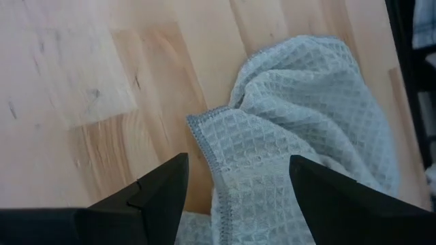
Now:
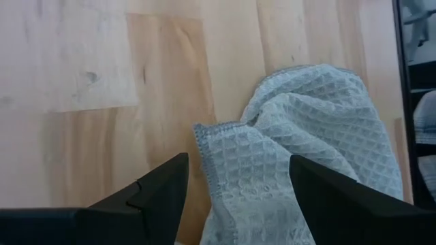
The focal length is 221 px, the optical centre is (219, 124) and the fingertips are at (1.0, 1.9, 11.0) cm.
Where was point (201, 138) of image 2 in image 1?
[194, 127]
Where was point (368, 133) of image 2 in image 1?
[350, 93]
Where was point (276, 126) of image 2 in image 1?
[258, 104]
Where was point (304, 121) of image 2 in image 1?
[289, 92]
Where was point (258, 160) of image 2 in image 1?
[247, 135]
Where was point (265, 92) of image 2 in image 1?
[246, 74]
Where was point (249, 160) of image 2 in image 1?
[239, 137]
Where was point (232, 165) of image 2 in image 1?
[225, 144]
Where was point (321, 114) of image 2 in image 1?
[302, 84]
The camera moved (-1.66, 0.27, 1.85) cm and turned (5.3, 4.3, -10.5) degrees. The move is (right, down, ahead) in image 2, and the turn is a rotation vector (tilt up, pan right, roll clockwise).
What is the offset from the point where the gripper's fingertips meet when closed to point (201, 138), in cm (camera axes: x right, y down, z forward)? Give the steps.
Match in image 1: (194, 127)
Lens distortion: small
With the camera's turn undone = (194, 127) rotated by (-5.3, -4.3, 10.5) degrees = (175, 141)
Shift in x = 175 - 201 = -26 px
Pixels from centre = 175 - 219 = -44 px
Depth = (focal length * move right - pixels from centre * move ahead) / shift = (221 * (-1.66) - (-44) * 1.85) / (-26) = (-366.86 - (-81.4)) / (-26) = -285.46 / (-26) = 11.0 cm
Right of the camera = (x - centre x) * depth / focal length = (201 - 219) * 11.0 / 221 = -0.9 cm
Down from the camera = (y - centre y) * depth / focal length = (138 - 124) * 11.0 / 221 = 0.7 cm
Offset = (right, down, depth) - fingertips = (-0.9, 0.7, 11.0) - (1.0, 1.9, 11.0) = (-1.9, -1.2, 0.0) cm
Between the fingers? maybe
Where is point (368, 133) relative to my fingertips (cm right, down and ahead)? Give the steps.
Match in image 1: (350, 93)
Lens distortion: small
With the camera's turn undone = (350, 93) rotated by (-5.3, -4.3, 10.5) degrees = (330, 136)
Shift in x = 330 - 368 = -38 px
Pixels from centre = 330 - 219 = 111 px
Depth = (focal length * move right - pixels from centre * move ahead) / shift = (221 * (-1.66) - 111 * 1.85) / (-38) = (-366.86 - 205.35) / (-38) = -572.21 / (-38) = 15.1 cm
Right of the camera = (x - centre x) * depth / focal length = (368 - 219) * 15.1 / 221 = 10.2 cm
Down from the camera = (y - centre y) * depth / focal length = (133 - 124) * 15.1 / 221 = 0.6 cm
Offset = (right, down, depth) - fingertips = (10.2, 0.6, 15.1) - (1.0, 1.9, 11.0) = (9.2, -1.3, 4.1) cm
Between the fingers? no
